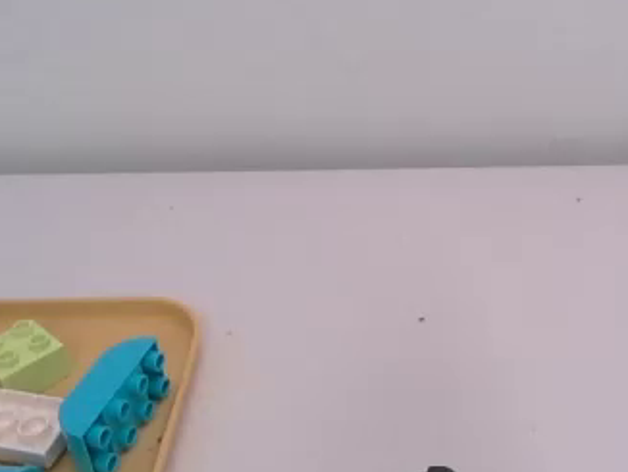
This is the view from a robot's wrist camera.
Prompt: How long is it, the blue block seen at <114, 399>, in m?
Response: ~0.062m.

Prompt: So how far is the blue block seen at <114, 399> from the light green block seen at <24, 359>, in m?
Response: ~0.069m.

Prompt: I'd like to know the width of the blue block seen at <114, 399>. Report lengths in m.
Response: ~0.034m.

